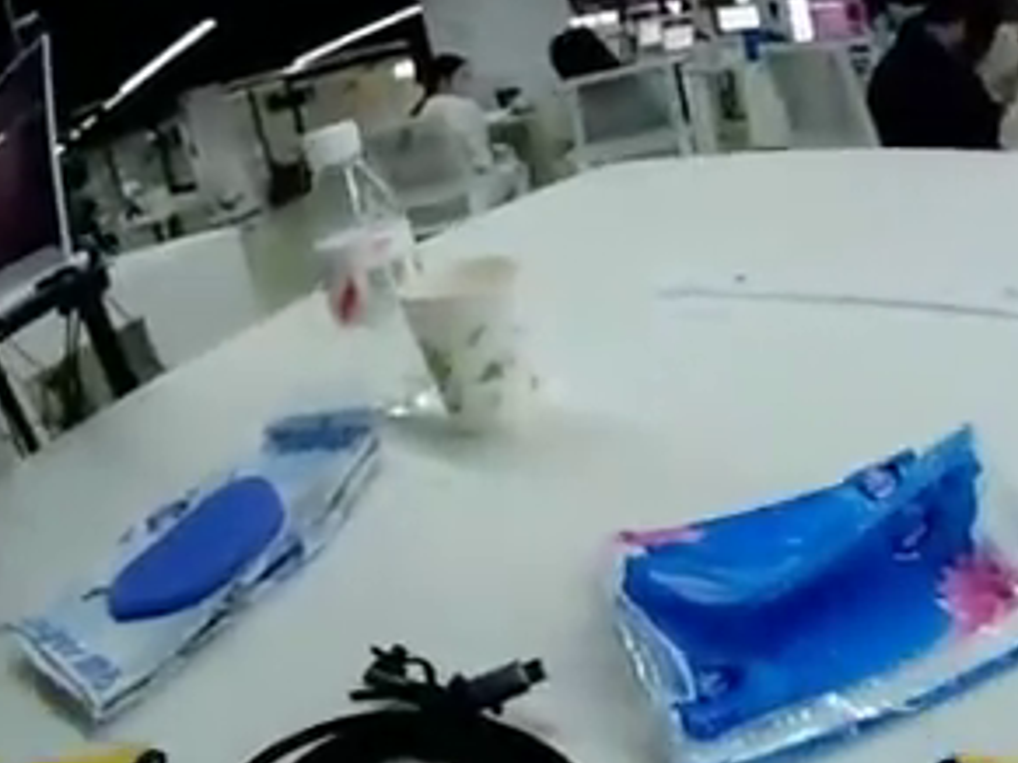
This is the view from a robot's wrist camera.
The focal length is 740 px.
The paper cup at <463, 323> and the small blue tissue packet at <799, 621>: which of them is farther from the lens? the paper cup
Planning a pinch grasp on the paper cup at <463, 323>: how wide is it? 5.0 cm
